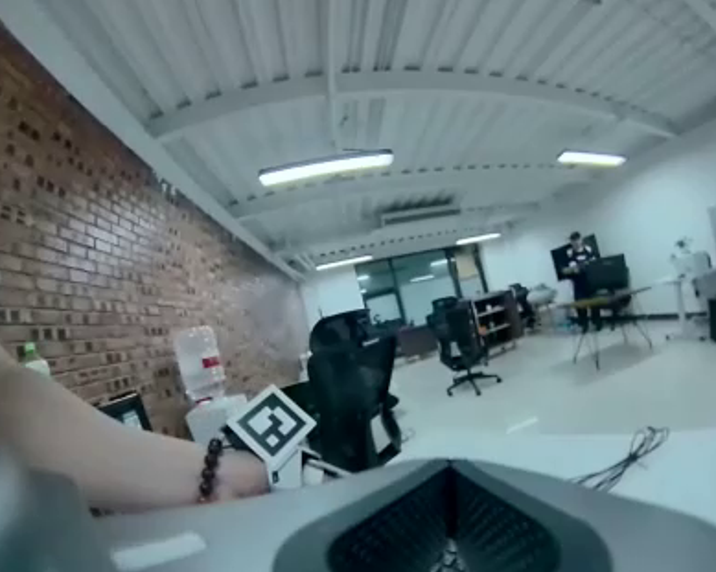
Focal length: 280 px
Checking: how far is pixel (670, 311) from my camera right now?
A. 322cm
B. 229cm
B
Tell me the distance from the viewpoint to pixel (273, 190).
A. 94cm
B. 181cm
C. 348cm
C
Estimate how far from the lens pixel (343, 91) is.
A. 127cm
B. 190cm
B
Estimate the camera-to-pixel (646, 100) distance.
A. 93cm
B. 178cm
B
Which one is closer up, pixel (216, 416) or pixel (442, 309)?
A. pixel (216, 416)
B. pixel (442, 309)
A
